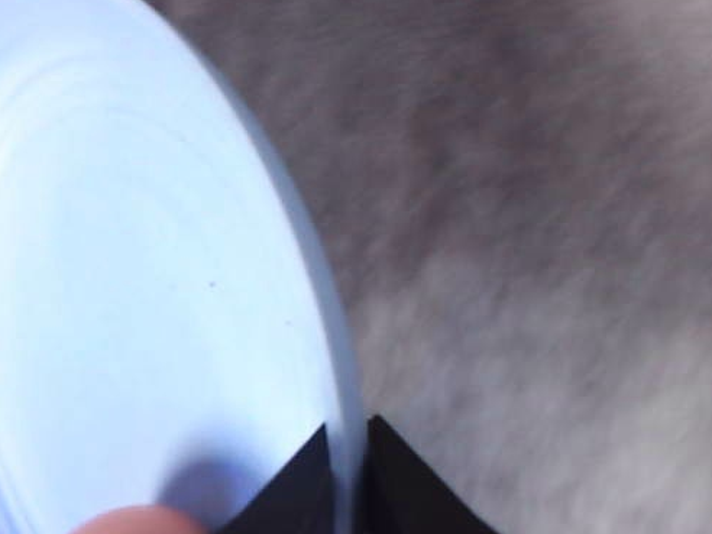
Q1. I want to know how far pixel <537, 230> is from the camera. (in mm) Roughly is fine.
A1. The camera's distance to pixel <537, 230> comes out to 163 mm.

Q2. Need the farther of pixel <482, 188> and pixel <49, 379> from the camera.
A2. Given pixel <482, 188> and pixel <49, 379>, the farther one from the lens is pixel <49, 379>.

Q3. What's the distance from my viewpoint to pixel <682, 446> in mm? Roughly is fine.
A3. Pixel <682, 446> lies at roughly 147 mm from the camera.

Q4. which one is more distant pixel <261, 363> or pixel <443, 210>
A4. Looking at pixel <261, 363> and pixel <443, 210>, the one further back is pixel <443, 210>.

Q5. What's the distance to pixel <58, 285> from the camera position in mm? Roughly is fine.
A5. The camera is separated from pixel <58, 285> by 190 mm.

Q6. Compute the norm of the vector from pixel <482, 188> to pixel <49, 379>. (in mm) Roughly is fine.
A6. A straight line from pixel <482, 188> to pixel <49, 379> would be 141 mm long.

Q7. Based on this photo, what's the distance between pixel <682, 446> and pixel <537, 230> in mm? Roughly is fine.
A7. Going straight from pixel <682, 446> to pixel <537, 230> covers 59 mm.

